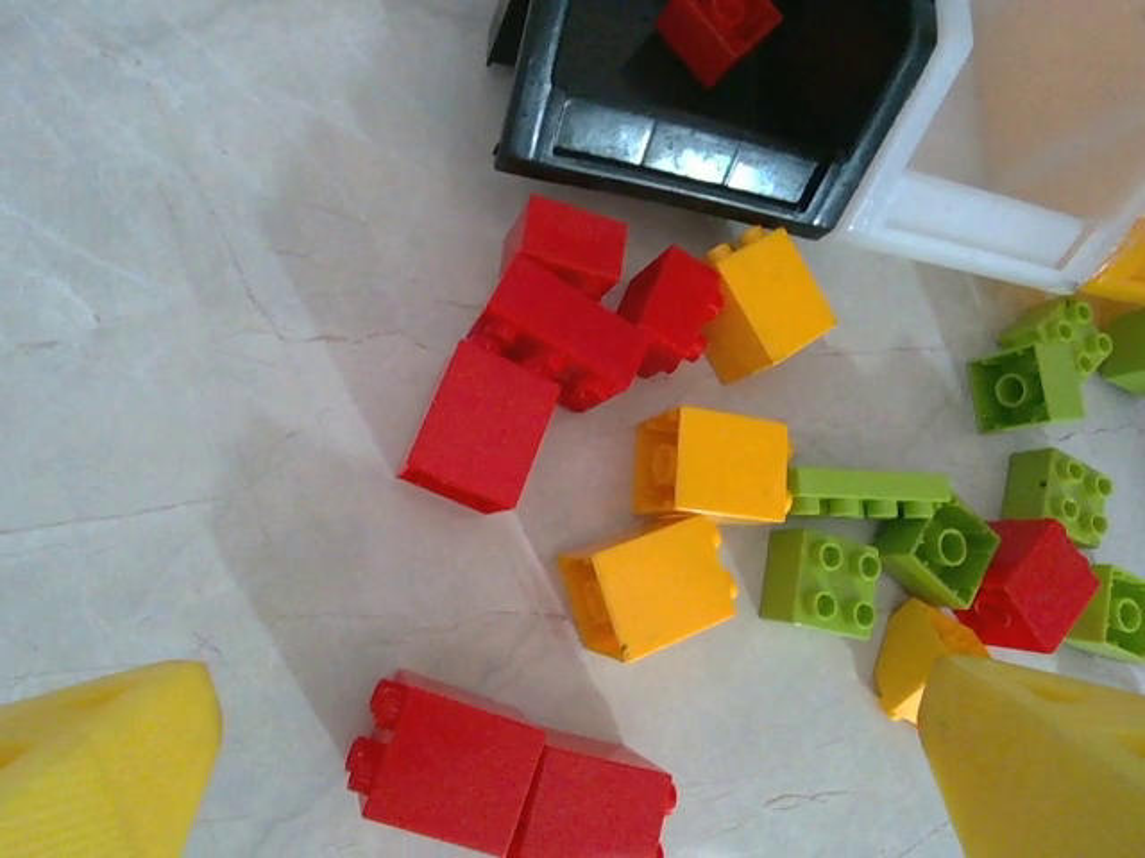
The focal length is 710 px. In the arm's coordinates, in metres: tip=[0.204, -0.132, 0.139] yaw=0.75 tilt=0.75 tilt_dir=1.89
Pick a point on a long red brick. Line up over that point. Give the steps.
Long red brick: pixel (510, 778)
Spot straight below the gripper: (414, 634)
Error right in the picture ~ 0.020 m
Error up in the picture ~ -0.034 m
Picture right, in the arm's axes = (cos(yaw), sin(yaw)) = (cos(0.75), sin(0.75)) = (0.732, 0.682)
Picture up, in the arm's axes = (-sin(yaw), cos(yaw)) = (-0.682, 0.732)
Move = error right * picture right + error up * picture up = 0.020 * (0.732, 0.682) + (-0.034) * (-0.682, 0.732) = (0.038, -0.011) m
Target = tip + move = (0.204, -0.132) + (0.038, -0.011) = (0.242, -0.143) m
Length of the move = sqrt(0.038**2 + (-0.011)**2) = 0.040 m
Lined up already (within 0.02 m)? 0.040 >= 0.02, so no
